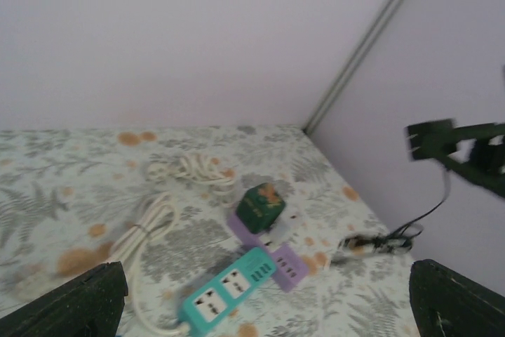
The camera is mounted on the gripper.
### A curtain is lowered over the photo from its top edge. Which of the plug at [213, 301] or the green cube at [261, 206] gets covered first?
the green cube

### Sweeping upward from the bottom border of the picture, would the plug be reached before the green cube at [261, 206]?
yes

